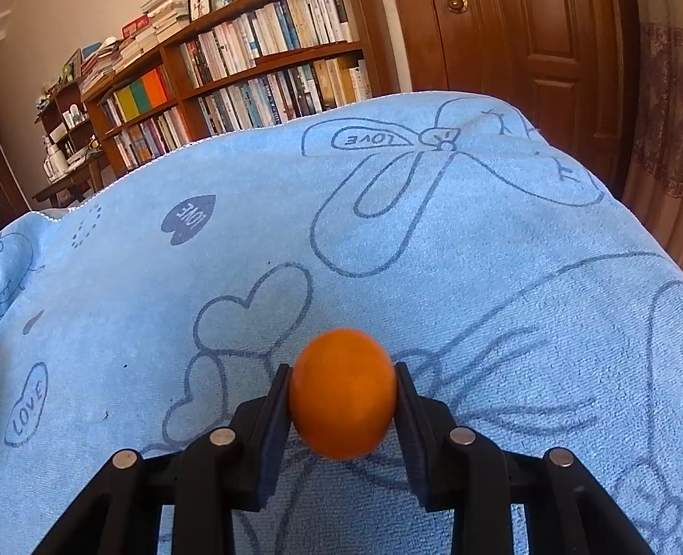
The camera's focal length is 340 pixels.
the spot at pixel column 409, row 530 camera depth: 9 cm
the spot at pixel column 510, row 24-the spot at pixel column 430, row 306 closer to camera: The spot at pixel column 430, row 306
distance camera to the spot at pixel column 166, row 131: 135 cm
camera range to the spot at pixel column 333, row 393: 9 cm
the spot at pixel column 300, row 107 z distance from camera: 107 cm
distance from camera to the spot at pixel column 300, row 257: 21 cm
